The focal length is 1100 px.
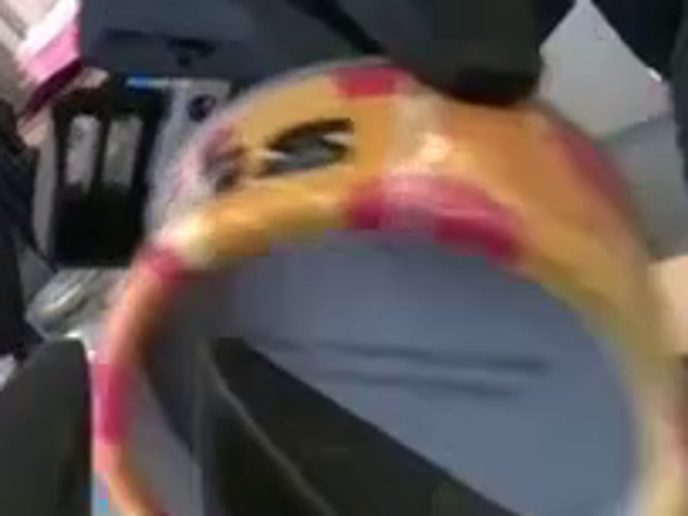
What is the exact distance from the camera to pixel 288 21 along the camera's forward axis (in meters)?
0.152

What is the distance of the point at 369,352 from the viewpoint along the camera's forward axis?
12.3cm

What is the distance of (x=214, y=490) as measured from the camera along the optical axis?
100 millimetres

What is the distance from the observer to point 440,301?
0.119 meters

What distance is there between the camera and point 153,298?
0.360 feet

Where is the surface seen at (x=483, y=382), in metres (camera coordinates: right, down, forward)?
(0.014, 0.013, 0.124)

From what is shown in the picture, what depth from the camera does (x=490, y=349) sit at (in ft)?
0.398

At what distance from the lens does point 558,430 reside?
12.4 centimetres

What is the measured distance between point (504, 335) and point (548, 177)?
0.017 m

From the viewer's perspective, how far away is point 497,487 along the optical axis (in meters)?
0.128

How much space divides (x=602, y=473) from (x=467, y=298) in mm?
23

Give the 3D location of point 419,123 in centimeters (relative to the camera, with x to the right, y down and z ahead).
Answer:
(0.7, -1.4, 12.0)

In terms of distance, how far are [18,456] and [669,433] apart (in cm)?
6.9

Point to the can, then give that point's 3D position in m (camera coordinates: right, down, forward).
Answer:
(409, 298), at (0.006, 0.004, 0.119)
